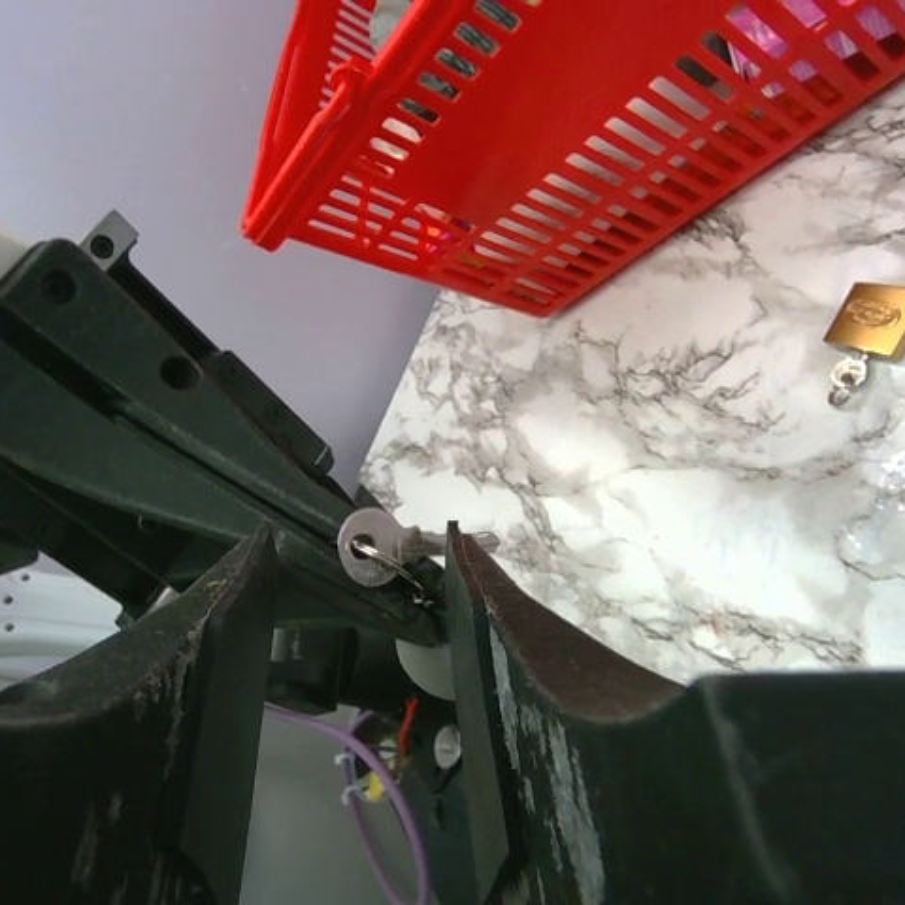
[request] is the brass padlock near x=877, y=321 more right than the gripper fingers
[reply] yes
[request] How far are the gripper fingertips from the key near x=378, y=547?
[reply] The fingertips are 1.0 centimetres from the key near x=378, y=547.
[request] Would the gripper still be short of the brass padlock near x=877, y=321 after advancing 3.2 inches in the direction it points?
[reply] yes
